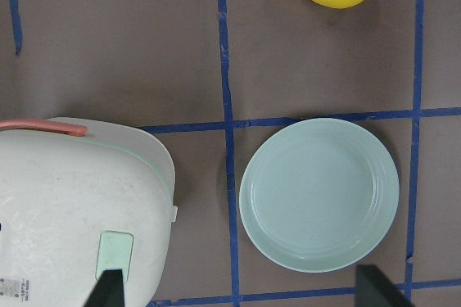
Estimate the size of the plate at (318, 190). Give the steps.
Real size ≈ 20.2 cm
Edge pixels: (240, 195), (398, 195)
Size in the image = 398 - 240 = 158 px
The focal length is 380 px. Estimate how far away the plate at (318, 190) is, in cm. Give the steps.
Distance = focal length * real size / size in the image = 380 * 20.2 / 158 = 48.6 cm
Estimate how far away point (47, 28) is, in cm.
44.8
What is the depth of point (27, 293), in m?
0.303
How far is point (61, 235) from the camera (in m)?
0.297
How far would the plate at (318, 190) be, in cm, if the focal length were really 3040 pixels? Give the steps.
Distance = focal length * real size / size in the image = 3040 * 20.2 / 158 = 388.7 cm
